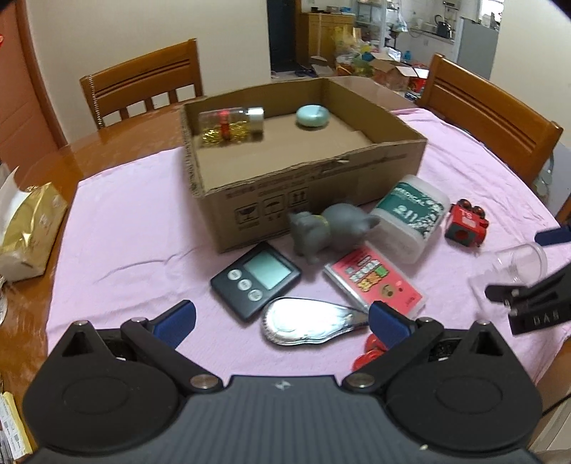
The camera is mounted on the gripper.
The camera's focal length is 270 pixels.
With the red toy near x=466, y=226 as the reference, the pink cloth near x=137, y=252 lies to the left in the picture.
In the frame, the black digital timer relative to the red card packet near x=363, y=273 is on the left.
